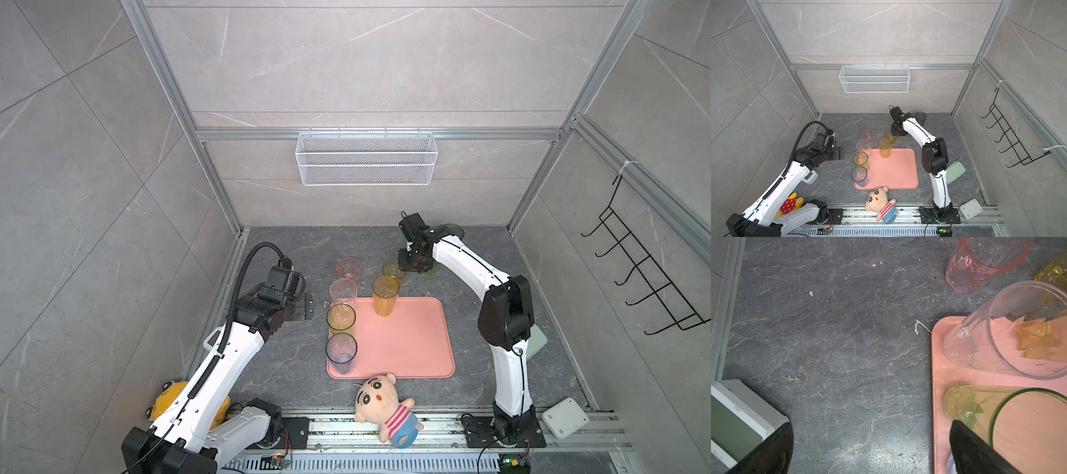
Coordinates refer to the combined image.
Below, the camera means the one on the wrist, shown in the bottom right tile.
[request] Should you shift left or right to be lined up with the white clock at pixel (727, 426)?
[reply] For the white clock at pixel (727, 426), it's left.
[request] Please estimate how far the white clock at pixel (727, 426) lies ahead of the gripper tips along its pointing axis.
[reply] 10.1 cm in the pointing direction.
